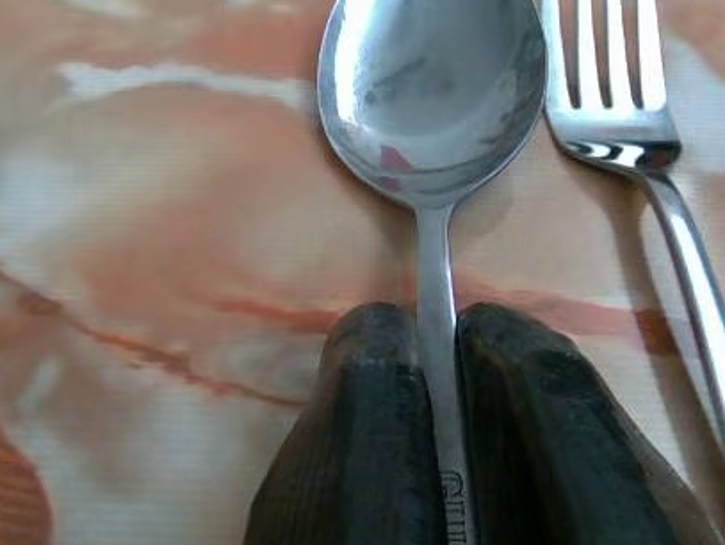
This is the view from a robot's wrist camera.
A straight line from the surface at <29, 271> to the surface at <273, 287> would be 4.3 centimeters long.
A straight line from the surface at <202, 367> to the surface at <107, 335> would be 1.7 centimeters long.
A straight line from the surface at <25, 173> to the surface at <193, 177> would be 3.3 centimeters long.
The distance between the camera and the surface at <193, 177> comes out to 13.2 centimeters.
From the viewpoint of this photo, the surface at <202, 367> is 11.1 centimeters away.
